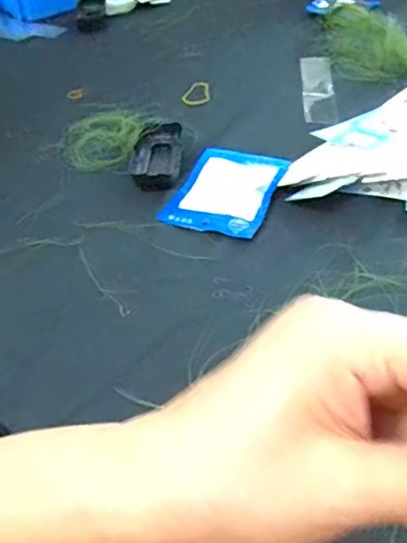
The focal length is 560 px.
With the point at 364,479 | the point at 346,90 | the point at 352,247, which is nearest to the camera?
the point at 364,479

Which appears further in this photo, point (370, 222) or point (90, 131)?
point (90, 131)

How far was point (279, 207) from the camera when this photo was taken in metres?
0.542

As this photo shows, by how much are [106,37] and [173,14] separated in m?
0.124

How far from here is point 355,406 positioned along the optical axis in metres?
0.165

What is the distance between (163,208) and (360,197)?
0.194m

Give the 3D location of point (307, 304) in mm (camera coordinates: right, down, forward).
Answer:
(34, 11, 185)

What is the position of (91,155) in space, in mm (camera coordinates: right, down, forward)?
(-122, -127, 606)

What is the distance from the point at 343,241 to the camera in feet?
1.660

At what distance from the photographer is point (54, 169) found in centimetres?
59.7

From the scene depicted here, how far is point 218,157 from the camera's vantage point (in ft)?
1.999

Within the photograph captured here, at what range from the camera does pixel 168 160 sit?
2.007 ft

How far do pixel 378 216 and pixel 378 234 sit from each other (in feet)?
0.091

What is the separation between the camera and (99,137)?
24.82 inches

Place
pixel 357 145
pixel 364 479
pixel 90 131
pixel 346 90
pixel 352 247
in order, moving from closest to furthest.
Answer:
pixel 364 479 < pixel 352 247 < pixel 357 145 < pixel 90 131 < pixel 346 90

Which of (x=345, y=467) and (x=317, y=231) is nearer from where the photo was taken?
(x=345, y=467)

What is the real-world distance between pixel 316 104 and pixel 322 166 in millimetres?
168

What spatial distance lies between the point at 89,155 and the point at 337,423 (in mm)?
501

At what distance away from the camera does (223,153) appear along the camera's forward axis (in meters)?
0.614

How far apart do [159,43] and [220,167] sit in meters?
0.357

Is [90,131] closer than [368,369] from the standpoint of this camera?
No

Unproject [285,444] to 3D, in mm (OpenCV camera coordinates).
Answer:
(23, 49, 161)

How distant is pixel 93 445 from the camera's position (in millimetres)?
197
